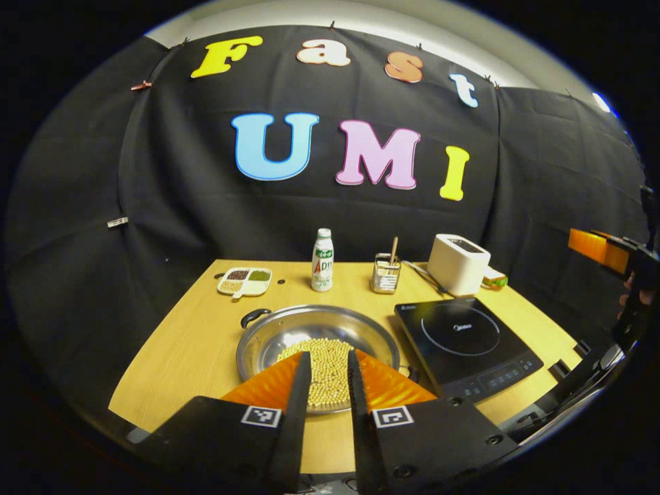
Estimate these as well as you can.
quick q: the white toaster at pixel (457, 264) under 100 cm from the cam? yes
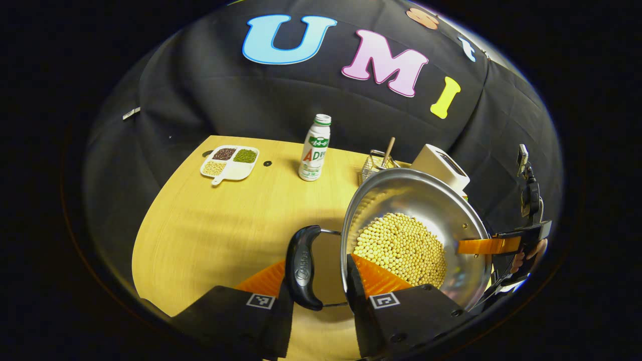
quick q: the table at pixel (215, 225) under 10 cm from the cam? no
